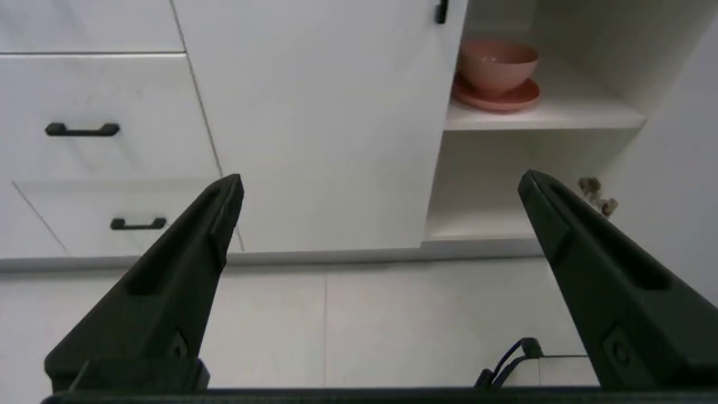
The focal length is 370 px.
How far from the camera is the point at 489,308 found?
827 millimetres

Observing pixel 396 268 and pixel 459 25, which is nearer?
pixel 459 25

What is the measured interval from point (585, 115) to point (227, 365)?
32.54 inches

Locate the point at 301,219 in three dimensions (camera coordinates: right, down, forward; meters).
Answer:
(-0.115, 0.021, 0.735)

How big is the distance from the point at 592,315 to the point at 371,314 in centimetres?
74.6

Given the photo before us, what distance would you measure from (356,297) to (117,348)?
79.0 centimetres

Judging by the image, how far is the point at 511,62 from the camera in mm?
714

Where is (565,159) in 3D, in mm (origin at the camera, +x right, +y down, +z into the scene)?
(488, -115, 863)

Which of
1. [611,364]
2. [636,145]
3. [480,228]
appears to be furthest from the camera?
[480,228]

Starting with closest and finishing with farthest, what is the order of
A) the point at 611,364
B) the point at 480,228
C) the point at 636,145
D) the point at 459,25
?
1. the point at 611,364
2. the point at 459,25
3. the point at 636,145
4. the point at 480,228

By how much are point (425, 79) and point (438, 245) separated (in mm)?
444

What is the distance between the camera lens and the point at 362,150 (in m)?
0.639

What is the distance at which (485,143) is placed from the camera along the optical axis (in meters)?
1.031

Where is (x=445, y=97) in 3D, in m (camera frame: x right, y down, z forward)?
(0.139, -0.178, 0.585)

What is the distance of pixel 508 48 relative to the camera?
0.719 m

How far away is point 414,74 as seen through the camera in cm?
55.7

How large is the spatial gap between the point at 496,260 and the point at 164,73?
80.2 centimetres

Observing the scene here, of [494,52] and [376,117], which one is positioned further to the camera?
[494,52]

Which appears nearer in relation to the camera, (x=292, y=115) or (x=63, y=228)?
(x=292, y=115)

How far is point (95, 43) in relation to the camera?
19.86 inches

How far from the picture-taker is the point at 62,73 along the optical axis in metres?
0.524

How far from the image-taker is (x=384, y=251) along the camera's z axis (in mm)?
889

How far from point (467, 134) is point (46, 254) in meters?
1.059
